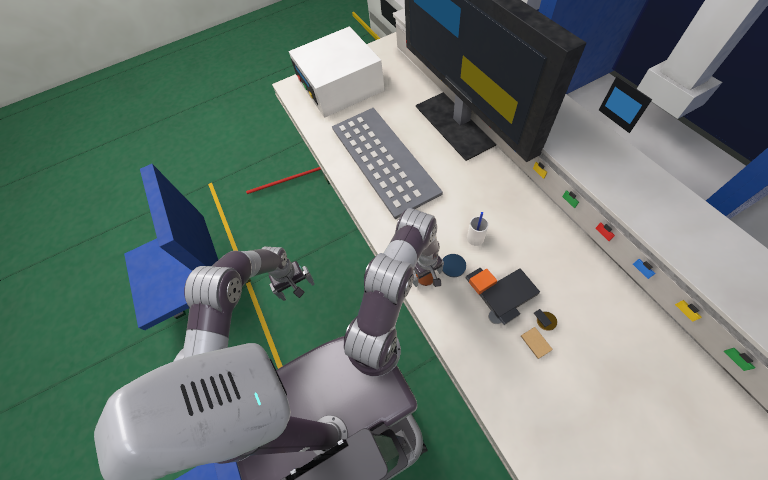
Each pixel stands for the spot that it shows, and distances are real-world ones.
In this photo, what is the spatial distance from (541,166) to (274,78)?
2890 millimetres

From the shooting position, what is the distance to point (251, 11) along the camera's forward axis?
404.6cm

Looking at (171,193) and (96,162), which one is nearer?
(171,193)

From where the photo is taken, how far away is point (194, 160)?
298.5 centimetres

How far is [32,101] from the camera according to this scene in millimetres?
3605

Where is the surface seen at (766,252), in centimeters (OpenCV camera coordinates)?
(117.3, 3.8, 110.0)

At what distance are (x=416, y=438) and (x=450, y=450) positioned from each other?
300 millimetres

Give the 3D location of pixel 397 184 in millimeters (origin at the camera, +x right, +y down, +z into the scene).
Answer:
(60, -245, 1583)

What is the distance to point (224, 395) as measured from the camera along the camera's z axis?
0.310 m

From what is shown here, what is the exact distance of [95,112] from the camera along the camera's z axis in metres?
3.423

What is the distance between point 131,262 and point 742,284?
2.587 m

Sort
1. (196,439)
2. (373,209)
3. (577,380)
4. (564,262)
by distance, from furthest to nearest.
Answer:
(373,209) > (564,262) > (577,380) > (196,439)

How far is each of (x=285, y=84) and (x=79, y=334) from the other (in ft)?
6.786

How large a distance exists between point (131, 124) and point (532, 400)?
12.633 feet

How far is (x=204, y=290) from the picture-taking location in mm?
694

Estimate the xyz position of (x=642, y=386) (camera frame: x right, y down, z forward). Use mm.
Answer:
(815, 462, 1131)

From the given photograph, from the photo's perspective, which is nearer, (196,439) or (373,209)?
(196,439)

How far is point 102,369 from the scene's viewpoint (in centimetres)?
218.7

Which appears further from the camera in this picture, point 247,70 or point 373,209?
point 247,70

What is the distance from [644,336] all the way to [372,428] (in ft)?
3.189

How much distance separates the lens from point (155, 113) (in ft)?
10.931

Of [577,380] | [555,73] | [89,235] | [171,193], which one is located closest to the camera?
[555,73]

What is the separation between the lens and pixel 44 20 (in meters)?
3.284
